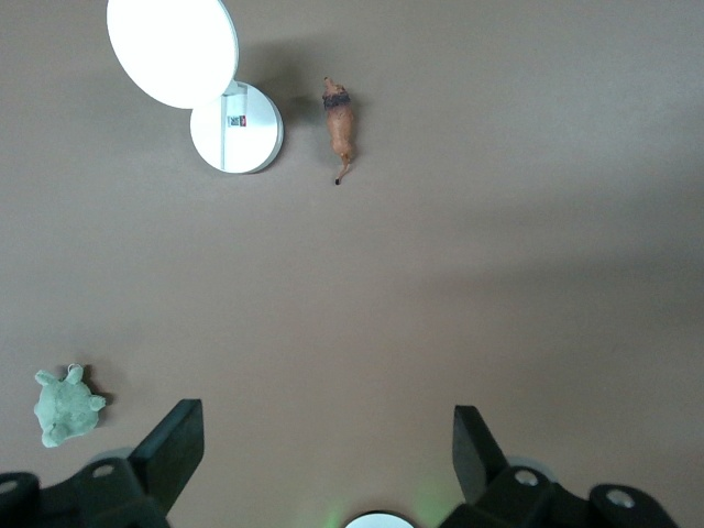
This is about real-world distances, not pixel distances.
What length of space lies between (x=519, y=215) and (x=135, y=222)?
21.86 inches

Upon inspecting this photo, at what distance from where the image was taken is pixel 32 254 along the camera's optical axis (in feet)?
2.108

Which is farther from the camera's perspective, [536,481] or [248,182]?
[248,182]

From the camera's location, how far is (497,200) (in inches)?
23.41

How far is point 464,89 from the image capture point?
1.861 ft

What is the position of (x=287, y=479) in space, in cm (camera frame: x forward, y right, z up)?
(70.3, -11.2, -34.9)

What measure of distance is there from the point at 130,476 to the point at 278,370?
569 millimetres

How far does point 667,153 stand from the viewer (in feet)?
1.874

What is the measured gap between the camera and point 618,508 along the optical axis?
0.091 m

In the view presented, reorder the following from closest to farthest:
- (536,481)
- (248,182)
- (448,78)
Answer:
(536,481) → (448,78) → (248,182)

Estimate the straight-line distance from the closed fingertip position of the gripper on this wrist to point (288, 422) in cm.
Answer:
55.8

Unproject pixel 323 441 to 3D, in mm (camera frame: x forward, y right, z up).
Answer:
(686, -51, -279)

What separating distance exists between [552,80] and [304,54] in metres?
0.332

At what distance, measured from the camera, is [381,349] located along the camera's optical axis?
64.9cm

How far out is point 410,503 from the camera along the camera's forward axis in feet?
2.303

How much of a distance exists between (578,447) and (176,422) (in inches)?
27.85

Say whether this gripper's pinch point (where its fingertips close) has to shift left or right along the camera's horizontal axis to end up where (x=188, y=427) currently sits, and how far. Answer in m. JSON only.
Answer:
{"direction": "left", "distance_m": 0.046}

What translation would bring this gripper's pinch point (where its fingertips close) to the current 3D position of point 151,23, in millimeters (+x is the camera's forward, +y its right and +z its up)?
(207, -169, 278)

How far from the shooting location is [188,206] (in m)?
0.617

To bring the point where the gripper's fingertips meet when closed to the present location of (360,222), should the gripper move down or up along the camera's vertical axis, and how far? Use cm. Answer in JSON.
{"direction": "up", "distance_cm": 12.8}

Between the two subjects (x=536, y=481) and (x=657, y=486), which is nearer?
(x=536, y=481)

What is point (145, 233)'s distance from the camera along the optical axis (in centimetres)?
62.8

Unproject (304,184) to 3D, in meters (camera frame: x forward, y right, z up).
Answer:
(0.603, -0.072, 0.119)

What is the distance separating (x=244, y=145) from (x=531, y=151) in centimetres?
38.8

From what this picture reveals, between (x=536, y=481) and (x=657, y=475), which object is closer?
(x=536, y=481)

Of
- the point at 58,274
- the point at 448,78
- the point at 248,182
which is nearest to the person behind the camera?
the point at 448,78

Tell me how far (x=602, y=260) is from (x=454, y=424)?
0.561 meters
